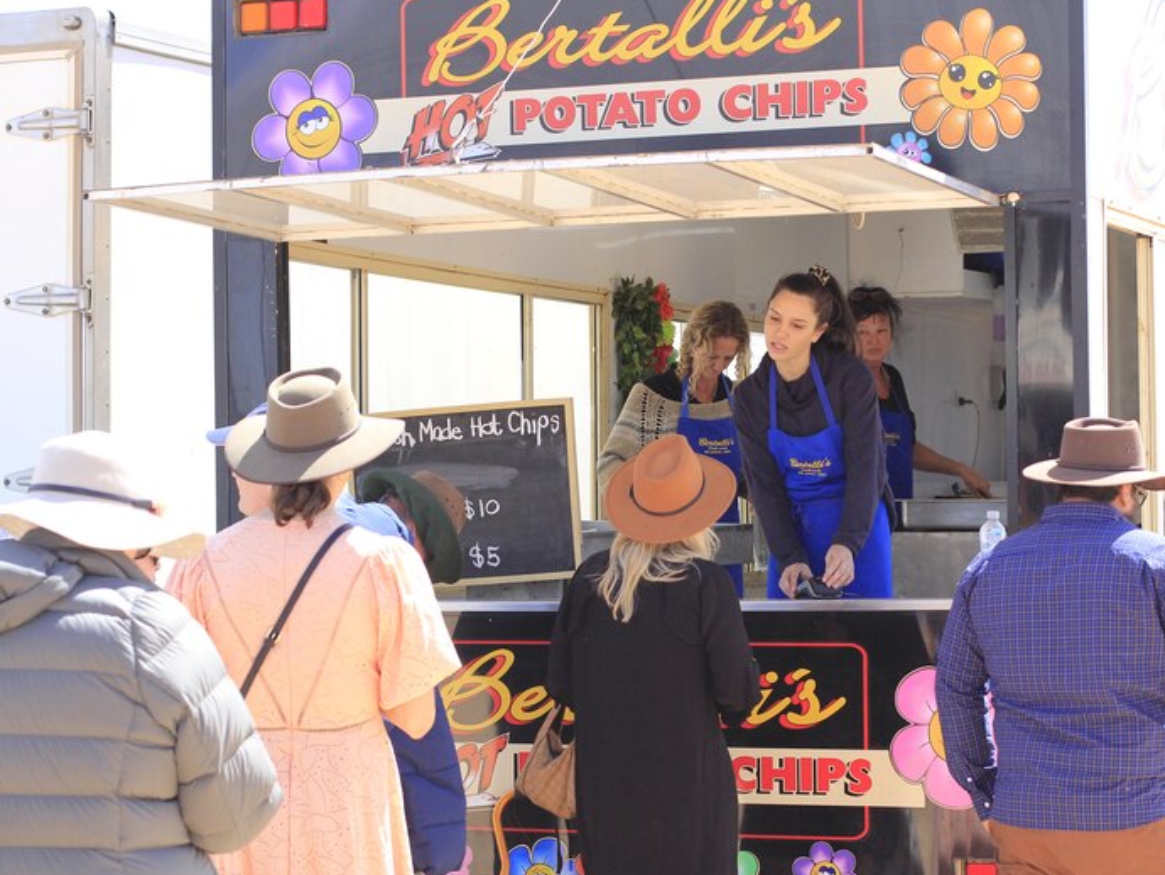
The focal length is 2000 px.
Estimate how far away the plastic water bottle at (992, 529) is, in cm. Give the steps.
Endpoints: (989, 509), (989, 552)
Actual span: about 11.7 cm
Span in the image = 552 - 509 = 43 px
Distance from the camera = focal length * actual span / span in the image = 2000 * 11.7 / 43 = 544.2 cm
